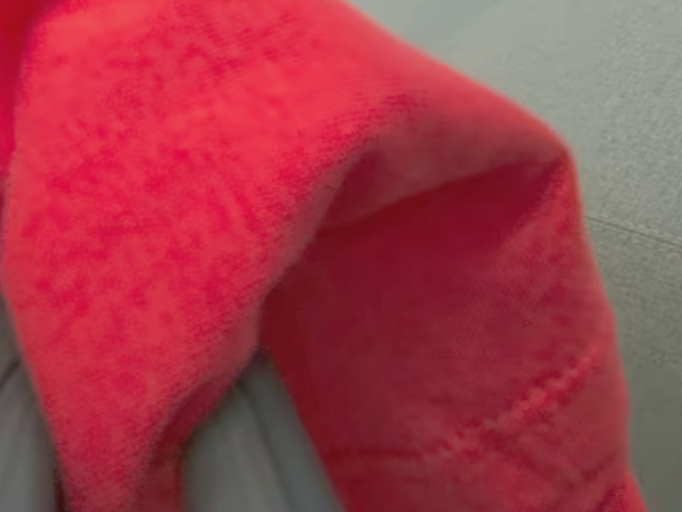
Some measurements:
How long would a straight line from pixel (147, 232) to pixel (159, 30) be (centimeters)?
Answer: 2.1
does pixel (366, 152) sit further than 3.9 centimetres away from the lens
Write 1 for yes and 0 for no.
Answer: 1
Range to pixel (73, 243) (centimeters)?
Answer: 7.3
